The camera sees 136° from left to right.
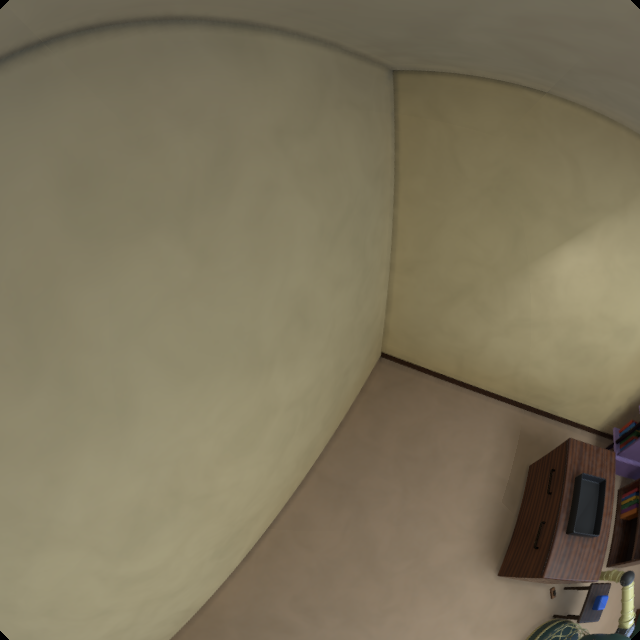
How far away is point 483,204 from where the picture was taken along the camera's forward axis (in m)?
1.416

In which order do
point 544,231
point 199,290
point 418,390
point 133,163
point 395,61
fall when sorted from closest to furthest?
point 133,163, point 199,290, point 395,61, point 544,231, point 418,390

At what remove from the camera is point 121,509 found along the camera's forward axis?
534mm

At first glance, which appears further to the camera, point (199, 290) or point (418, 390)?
point (418, 390)

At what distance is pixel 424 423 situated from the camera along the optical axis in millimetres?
2298

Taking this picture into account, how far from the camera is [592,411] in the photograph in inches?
64.17

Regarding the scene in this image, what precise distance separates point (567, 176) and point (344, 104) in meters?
1.373

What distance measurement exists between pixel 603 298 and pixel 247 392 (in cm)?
238.2

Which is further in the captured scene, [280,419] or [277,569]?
[277,569]

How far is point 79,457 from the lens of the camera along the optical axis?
1.354ft

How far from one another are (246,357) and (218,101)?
31.77 inches

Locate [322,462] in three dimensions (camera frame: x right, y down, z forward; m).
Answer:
(0.022, 1.251, 2.135)

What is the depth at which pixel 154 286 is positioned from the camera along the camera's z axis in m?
0.537

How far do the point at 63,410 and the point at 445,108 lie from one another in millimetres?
2127

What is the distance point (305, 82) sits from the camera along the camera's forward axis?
2.184ft

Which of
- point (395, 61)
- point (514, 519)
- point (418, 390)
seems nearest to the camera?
point (395, 61)

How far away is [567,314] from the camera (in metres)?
1.431

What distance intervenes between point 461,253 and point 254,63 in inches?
68.91

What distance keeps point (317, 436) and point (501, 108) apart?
8.431 ft

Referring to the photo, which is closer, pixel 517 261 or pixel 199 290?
pixel 199 290

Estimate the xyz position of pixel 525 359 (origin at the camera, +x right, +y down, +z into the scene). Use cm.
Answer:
(182.9, 35.2, 188.9)

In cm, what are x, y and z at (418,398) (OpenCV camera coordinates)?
(99.2, 79.1, 250.6)

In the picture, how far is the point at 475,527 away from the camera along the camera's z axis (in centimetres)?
148.5
